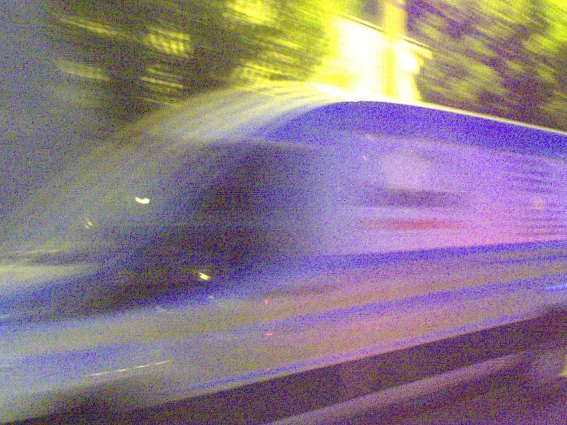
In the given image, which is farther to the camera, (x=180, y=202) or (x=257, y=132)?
(x=257, y=132)

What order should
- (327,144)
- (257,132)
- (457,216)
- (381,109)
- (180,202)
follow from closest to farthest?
(180,202)
(257,132)
(327,144)
(381,109)
(457,216)

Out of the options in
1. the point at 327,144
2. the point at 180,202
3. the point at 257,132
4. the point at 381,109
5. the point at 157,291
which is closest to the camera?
the point at 180,202

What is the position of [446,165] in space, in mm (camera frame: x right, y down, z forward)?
(1188, -334, 3553)

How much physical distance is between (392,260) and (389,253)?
0.18 feet

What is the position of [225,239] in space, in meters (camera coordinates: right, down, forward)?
(-0.30, 0.14, 2.68)

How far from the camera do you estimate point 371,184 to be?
3193 millimetres

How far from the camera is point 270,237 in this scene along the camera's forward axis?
271 cm

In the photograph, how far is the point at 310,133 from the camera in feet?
9.81

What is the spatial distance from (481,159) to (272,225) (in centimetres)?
187

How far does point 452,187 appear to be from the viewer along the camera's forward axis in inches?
139

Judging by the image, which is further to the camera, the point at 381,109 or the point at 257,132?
the point at 381,109

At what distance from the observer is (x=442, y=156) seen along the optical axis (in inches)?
139

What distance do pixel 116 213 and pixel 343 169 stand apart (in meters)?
1.35

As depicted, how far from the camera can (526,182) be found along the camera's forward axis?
4.01 metres

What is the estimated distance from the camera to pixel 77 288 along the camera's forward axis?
2.28 meters

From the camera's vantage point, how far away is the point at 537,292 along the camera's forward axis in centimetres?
396

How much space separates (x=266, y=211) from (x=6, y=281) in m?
1.23

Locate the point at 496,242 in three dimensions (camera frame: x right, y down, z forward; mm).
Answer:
(1660, 224, 3749)

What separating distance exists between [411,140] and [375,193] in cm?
50

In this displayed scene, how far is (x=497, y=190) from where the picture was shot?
12.5ft

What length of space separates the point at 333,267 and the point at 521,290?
6.09ft
